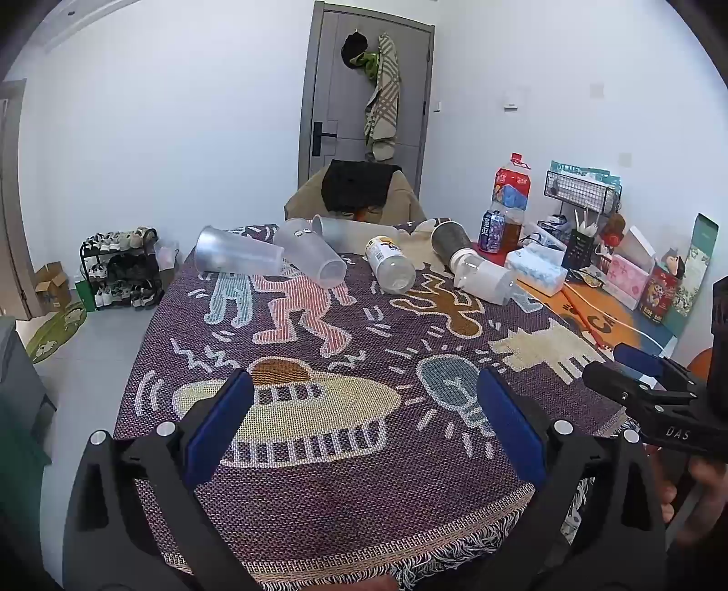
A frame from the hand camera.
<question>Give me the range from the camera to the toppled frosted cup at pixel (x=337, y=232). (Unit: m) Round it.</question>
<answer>0.56 meters</answer>
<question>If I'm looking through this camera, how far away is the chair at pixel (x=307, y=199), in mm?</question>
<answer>1141 millimeters</answer>
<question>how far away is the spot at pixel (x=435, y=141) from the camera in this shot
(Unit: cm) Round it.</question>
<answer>169 centimeters</answer>
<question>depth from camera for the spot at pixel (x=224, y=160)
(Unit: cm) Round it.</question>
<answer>148 centimeters</answer>
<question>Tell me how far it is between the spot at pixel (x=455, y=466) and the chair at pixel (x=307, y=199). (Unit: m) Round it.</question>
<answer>1.13 meters</answer>
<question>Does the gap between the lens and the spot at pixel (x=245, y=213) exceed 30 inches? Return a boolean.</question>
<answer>true</answer>
